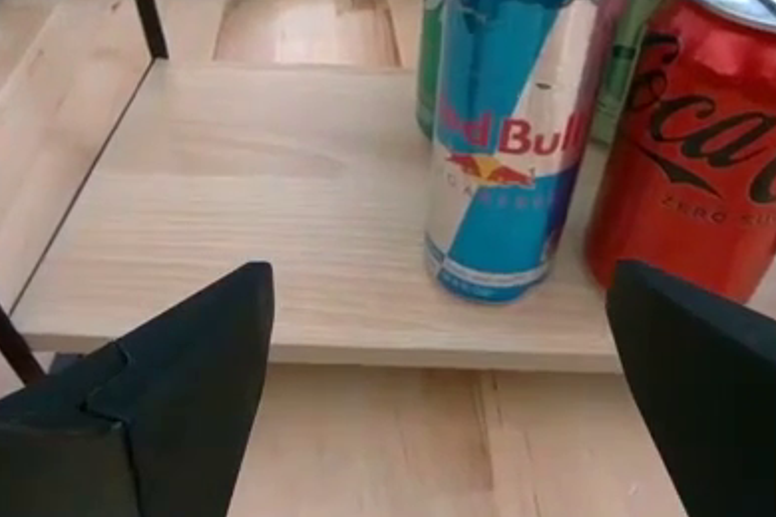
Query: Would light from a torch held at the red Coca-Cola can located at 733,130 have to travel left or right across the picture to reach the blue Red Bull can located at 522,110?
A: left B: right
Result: A
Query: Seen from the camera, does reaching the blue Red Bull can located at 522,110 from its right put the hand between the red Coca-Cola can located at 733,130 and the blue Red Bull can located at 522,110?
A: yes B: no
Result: A
